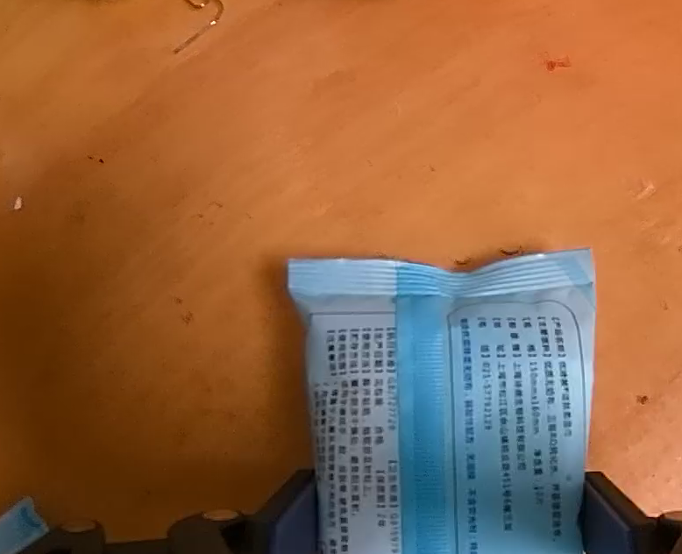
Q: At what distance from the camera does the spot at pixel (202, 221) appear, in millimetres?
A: 191mm
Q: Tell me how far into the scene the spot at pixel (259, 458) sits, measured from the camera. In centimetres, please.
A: 17.2cm
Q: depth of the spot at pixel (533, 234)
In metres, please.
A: 0.174m
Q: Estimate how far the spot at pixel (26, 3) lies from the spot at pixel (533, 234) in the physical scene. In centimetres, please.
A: 21.8cm
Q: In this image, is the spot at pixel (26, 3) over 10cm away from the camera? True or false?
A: True
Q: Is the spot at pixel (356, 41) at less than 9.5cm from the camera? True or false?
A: False
